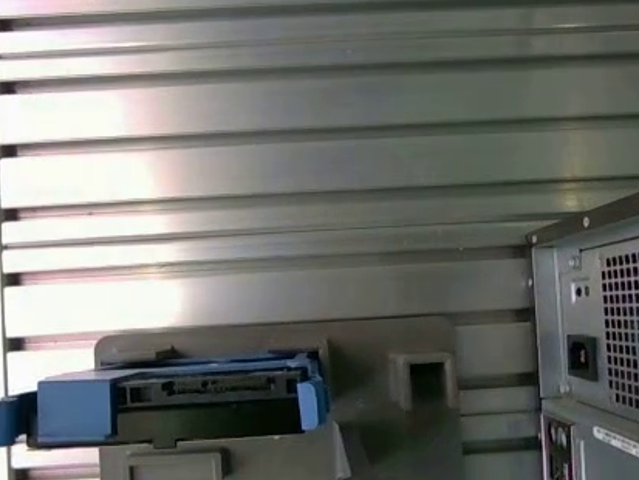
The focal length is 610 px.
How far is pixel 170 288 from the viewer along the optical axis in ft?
1.238

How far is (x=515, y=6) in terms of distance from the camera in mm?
400

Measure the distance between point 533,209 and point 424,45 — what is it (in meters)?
0.124

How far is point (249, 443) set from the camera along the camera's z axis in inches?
14.12

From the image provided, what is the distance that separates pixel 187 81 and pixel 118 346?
170 mm

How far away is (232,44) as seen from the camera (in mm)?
396

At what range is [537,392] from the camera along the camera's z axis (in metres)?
0.371

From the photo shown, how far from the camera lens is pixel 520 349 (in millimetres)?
374

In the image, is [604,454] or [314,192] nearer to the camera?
[604,454]

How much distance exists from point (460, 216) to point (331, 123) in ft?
0.325

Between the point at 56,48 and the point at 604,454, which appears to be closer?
the point at 604,454

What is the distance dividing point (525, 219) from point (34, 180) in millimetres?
307

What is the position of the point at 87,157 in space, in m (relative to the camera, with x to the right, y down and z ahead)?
(-0.144, -0.051, 0.387)

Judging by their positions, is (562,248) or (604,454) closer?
(604,454)

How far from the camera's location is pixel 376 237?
38.2 centimetres

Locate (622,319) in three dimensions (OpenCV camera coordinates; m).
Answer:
(0.147, 0.039, 0.290)

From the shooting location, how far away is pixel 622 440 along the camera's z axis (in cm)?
26.1
